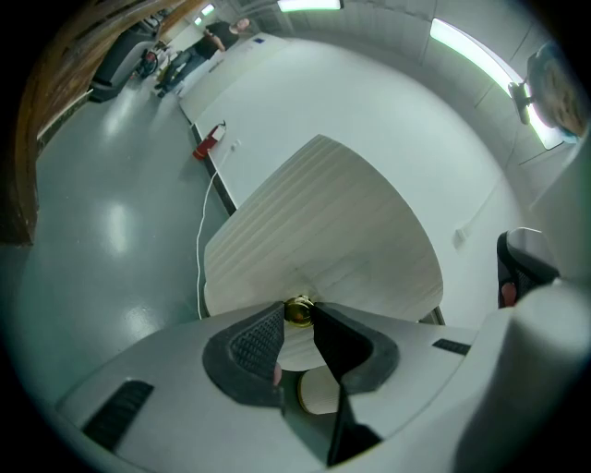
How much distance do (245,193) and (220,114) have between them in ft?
4.080

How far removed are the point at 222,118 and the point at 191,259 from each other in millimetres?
1632

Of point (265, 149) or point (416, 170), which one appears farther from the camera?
point (265, 149)

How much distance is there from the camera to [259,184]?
3.404 feet

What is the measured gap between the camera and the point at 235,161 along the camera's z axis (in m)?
1.120

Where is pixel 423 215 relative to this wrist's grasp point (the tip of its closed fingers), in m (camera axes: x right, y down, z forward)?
(0.776, -0.179, 0.583)

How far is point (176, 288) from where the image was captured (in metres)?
0.462

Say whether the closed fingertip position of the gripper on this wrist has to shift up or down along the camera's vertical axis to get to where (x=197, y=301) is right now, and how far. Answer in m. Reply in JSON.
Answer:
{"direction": "down", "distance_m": 0.238}

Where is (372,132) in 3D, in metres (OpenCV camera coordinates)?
(0.524, -0.723, 0.775)

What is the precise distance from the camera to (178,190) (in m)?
0.764

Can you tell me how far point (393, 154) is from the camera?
0.740 metres

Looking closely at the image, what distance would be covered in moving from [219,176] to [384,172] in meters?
1.366

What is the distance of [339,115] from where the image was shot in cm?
84.1

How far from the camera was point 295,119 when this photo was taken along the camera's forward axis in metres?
0.947

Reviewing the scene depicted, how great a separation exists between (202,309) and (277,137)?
1.254m

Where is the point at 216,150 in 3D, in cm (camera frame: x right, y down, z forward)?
(-84.8, -89.7, 120.6)

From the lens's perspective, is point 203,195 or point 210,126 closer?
point 203,195

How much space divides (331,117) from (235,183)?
94.4 cm

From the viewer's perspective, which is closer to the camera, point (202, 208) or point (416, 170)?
point (416, 170)

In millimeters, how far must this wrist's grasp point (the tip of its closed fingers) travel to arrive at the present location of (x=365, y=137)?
1105

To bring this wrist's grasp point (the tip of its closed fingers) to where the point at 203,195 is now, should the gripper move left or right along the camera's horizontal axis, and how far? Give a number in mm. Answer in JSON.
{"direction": "left", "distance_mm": 764}

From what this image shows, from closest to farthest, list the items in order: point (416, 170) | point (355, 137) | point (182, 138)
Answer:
point (416, 170), point (355, 137), point (182, 138)

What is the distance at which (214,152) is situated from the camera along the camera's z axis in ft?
3.975

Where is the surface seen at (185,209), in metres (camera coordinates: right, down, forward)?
(-0.715, -0.169, 0.740)

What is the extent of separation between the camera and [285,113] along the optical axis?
0.974m

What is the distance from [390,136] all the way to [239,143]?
1250mm

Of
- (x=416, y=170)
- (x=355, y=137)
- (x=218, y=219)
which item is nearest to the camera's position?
(x=416, y=170)
